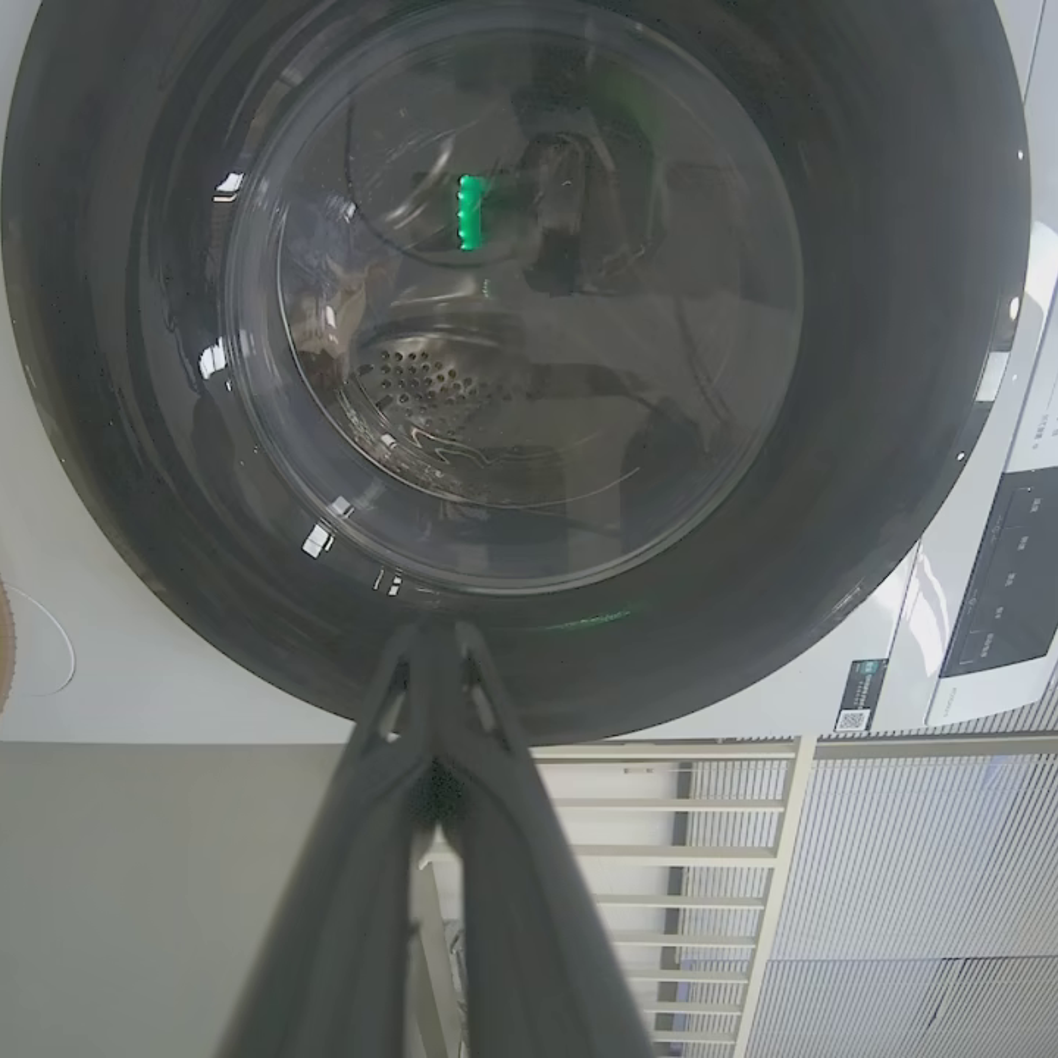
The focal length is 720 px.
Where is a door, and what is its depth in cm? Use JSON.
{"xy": [513, 647], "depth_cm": 43.8}
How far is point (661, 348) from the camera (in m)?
0.381
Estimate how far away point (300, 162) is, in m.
0.361
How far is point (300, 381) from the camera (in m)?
0.416
